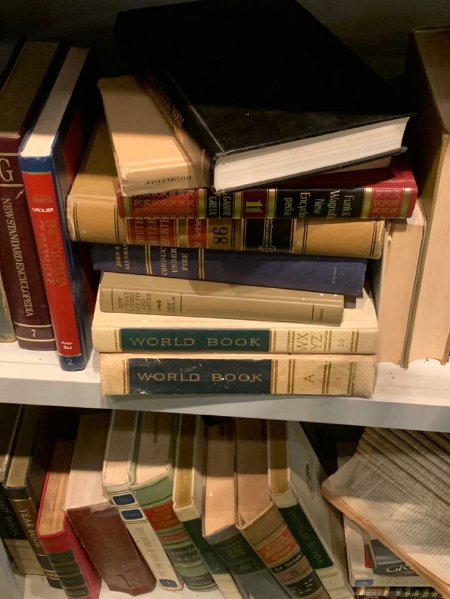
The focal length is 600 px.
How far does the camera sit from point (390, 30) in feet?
2.31

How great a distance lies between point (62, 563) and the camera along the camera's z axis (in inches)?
32.6

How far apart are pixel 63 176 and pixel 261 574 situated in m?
0.60

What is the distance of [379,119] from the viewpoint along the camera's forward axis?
47 cm

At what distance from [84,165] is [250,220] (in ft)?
0.57

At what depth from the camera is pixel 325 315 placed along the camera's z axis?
54 centimetres

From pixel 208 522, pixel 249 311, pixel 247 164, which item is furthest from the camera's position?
pixel 208 522

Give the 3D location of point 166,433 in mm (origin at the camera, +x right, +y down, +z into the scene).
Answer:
(-78, 180, 806)

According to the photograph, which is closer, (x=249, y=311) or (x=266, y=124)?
(x=266, y=124)

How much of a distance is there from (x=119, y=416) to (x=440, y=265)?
0.47 metres

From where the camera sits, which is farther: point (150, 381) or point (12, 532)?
point (12, 532)

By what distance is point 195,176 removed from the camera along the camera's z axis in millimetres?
474

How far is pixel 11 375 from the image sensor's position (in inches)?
24.0

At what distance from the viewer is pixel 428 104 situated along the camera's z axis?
1.76 ft

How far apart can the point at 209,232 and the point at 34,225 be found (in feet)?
0.50

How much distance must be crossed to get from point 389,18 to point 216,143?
39 centimetres

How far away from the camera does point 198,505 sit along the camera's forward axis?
76 centimetres

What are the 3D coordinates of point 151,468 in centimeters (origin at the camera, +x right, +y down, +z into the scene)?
(-9, 21, 75)

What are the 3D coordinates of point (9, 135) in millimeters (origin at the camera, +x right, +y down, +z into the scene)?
(-176, -134, 490)

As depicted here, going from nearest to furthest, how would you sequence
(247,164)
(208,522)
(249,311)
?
(247,164) < (249,311) < (208,522)

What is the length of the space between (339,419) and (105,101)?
1.26 feet

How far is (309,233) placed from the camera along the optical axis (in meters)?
0.51

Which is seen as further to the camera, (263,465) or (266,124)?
(263,465)
